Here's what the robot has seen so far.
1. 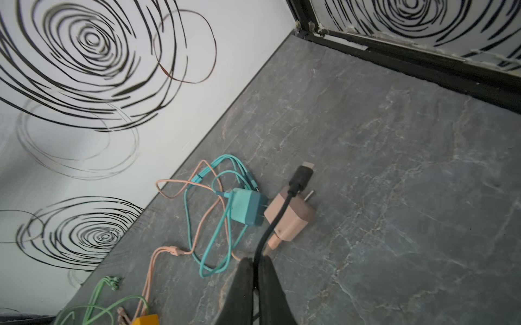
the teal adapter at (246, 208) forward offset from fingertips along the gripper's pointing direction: 12 centimetres
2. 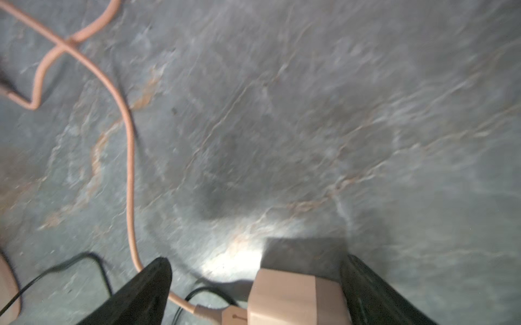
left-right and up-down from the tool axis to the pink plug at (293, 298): Right: 2 centimetres; down: 1 centimetre
